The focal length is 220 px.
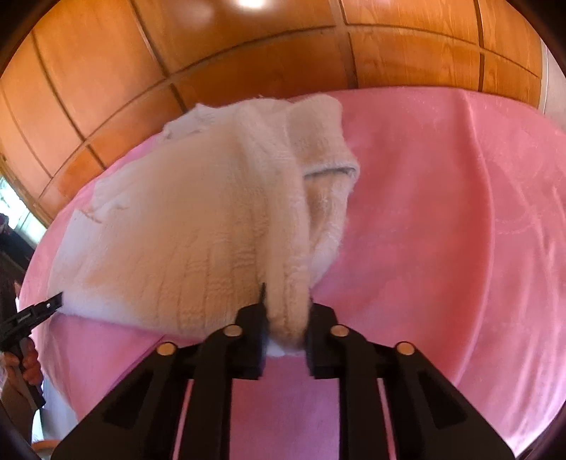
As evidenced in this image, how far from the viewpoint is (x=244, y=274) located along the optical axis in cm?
14.7

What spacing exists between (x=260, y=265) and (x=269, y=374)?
7.2 centimetres

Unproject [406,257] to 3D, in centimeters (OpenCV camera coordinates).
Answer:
(8.8, 1.2, 13.6)

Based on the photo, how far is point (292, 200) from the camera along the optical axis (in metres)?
0.136

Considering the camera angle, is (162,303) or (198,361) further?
(162,303)

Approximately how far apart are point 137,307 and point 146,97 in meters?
0.525

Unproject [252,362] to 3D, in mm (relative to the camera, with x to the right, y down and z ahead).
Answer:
(-10, 42, 68)

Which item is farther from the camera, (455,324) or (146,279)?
(146,279)

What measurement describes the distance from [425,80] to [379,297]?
540 millimetres

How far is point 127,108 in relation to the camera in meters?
0.397

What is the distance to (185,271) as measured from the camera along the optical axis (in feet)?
0.522

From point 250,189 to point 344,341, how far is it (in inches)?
5.90

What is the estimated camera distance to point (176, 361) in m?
0.063

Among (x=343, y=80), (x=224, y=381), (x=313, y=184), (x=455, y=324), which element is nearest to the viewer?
(x=224, y=381)

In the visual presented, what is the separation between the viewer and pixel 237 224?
174 millimetres

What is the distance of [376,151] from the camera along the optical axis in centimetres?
20.7

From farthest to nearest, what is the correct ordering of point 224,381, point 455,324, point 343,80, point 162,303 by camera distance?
point 343,80 → point 162,303 → point 455,324 → point 224,381

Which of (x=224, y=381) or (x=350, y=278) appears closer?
(x=224, y=381)

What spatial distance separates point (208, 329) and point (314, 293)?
0.074 metres

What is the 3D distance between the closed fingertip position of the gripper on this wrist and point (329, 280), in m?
0.037

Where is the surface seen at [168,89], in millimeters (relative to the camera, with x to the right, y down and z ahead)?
(-266, -360, 381)

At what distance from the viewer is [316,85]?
390 mm

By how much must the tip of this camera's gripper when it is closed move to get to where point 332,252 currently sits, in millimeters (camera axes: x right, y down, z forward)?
(33, -28, 14)

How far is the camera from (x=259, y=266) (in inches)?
5.73

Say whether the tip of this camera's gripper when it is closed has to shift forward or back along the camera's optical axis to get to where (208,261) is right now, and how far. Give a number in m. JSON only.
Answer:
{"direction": "forward", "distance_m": 0.030}

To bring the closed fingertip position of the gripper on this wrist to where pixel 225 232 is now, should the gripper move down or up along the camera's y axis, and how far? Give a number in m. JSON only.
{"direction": "up", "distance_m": 0.043}

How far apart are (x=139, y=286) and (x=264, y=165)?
148 mm
